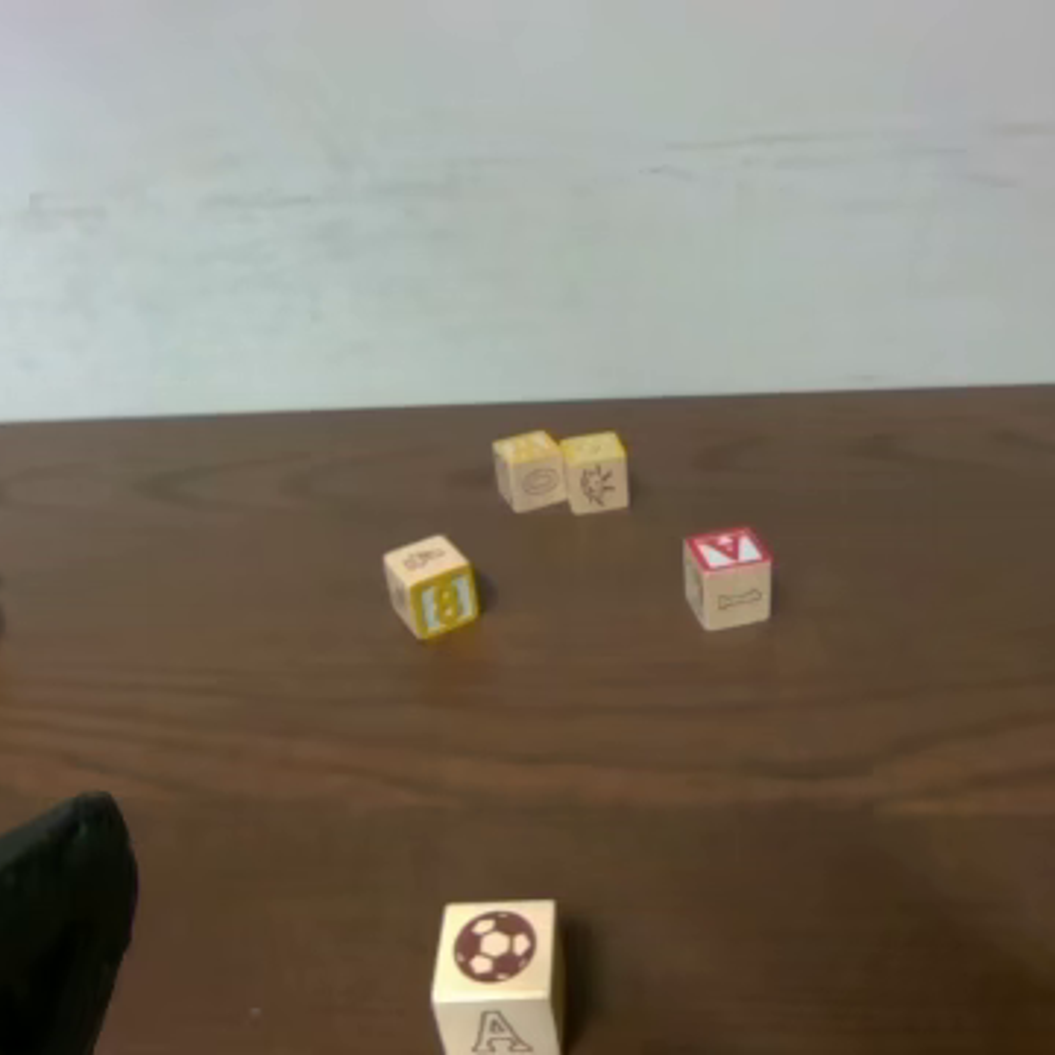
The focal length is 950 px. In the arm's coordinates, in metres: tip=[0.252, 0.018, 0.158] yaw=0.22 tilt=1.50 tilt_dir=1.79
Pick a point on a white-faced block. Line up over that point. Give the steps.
White-faced block: pixel (496, 997)
Spot straight below the gripper: below the image
Error right in the image ~ -0.036 m
Error up in the image ~ 0.082 m
Image right, in the arm's axes = (cos(yaw), sin(yaw)) = (cos(0.22), sin(0.22)) = (0.976, 0.218)
Image up, in the arm's axes = (-sin(yaw), cos(yaw)) = (-0.218, 0.976)
Move = error right * image right + error up * image up = -0.036 * (0.976, 0.218) + 0.082 * (-0.218, 0.976) = (-0.053, 0.072) m
Goal = tip + move = (0.252, 0.018) + (-0.053, 0.072) = (0.199, 0.090) m
Distance to move = sqrt((-0.053)**2 + 0.072**2) = 0.089 m
Lined up before moving (within 0.02 m)? 0.089 >= 0.02, so no
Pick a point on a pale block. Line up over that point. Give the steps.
Pale block: pixel (725, 555)
Spot straight below the gripper: below the image
Error right in the image ~ 0.044 m
Error up in the image ~ 0.267 m
Image right, in the arm's axes = (cos(yaw), sin(yaw)) = (cos(0.22), sin(0.22)) = (0.976, 0.218)
Image up, in the arm's axes = (-sin(yaw), cos(yaw)) = (-0.218, 0.976)
Move = error right * image right + error up * image up = 0.044 * (0.976, 0.218) + 0.267 * (-0.218, 0.976) = (-0.015, 0.270) m
Goal = tip + move = (0.252, 0.018) + (-0.015, 0.270) = (0.237, 0.288) m
Distance to move = sqrt((-0.015)**2 + 0.270**2) = 0.270 m
Lined up before moving (within 0.02 m)? 0.270 >= 0.02, so no
